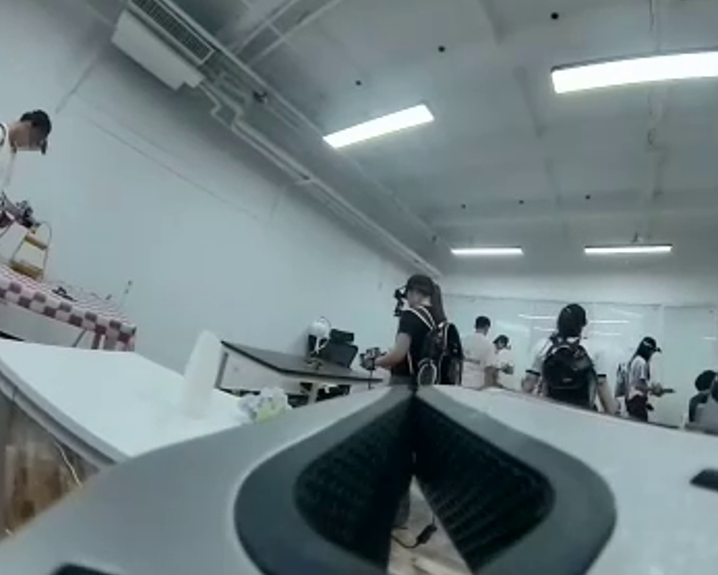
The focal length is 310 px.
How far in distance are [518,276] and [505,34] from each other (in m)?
4.267

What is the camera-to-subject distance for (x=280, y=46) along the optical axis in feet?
8.754

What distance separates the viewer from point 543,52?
1928mm

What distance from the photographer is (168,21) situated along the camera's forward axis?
189.7cm

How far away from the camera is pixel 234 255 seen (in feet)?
12.066

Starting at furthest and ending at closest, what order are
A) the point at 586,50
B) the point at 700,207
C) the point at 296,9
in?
the point at 700,207 → the point at 296,9 → the point at 586,50

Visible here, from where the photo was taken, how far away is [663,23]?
1.140 m

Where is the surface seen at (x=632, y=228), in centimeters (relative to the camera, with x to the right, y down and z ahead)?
(449.4, -84.4, 388.9)

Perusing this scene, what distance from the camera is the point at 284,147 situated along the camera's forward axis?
12.238 ft

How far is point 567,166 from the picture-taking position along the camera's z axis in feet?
10.732

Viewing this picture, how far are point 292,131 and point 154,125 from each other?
5.472 ft

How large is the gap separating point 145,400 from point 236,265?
3197mm

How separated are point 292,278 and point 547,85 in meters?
3.841

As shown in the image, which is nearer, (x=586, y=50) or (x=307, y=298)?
(x=586, y=50)

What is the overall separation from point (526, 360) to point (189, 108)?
19.690 ft

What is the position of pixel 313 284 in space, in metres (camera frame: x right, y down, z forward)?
(-0.660, -0.039, 4.563)

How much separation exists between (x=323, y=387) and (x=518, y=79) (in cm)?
385.2

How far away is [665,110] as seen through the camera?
186.4 cm

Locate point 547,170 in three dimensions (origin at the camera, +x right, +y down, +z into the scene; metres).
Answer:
(2.515, -1.540, 3.487)

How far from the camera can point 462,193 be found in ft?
15.536

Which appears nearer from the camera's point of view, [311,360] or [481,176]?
[311,360]

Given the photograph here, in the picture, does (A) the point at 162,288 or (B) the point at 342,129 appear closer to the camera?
(B) the point at 342,129

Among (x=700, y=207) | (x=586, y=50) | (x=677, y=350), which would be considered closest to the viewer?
(x=586, y=50)
